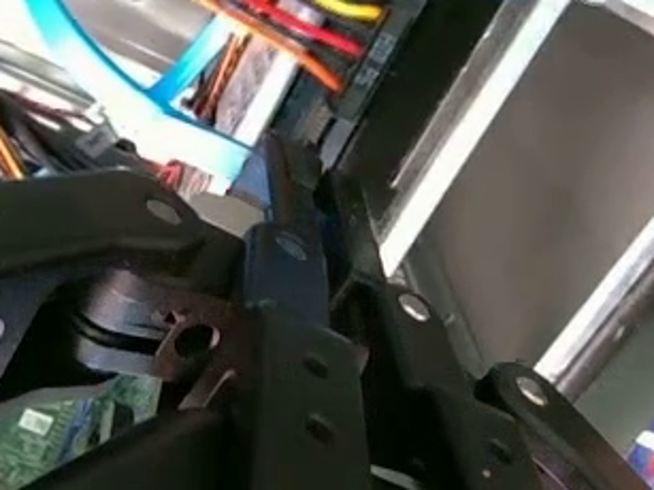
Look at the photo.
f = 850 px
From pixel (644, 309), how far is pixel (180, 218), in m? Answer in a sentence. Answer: The direct distance between pixel (644, 309) and pixel (180, 218) works out to 0.105 meters.
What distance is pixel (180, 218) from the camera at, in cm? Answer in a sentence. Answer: The camera sees pixel (180, 218) at a depth of 11.1 centimeters.
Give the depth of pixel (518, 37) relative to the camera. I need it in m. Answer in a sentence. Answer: Measured from the camera, pixel (518, 37) is 0.165 meters away.
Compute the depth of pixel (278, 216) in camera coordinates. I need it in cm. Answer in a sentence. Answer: The depth of pixel (278, 216) is 12.9 centimeters.
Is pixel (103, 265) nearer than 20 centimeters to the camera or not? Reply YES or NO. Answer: YES
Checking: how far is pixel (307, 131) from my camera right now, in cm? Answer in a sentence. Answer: From the viewpoint of this photo, pixel (307, 131) is 17.4 centimeters away.
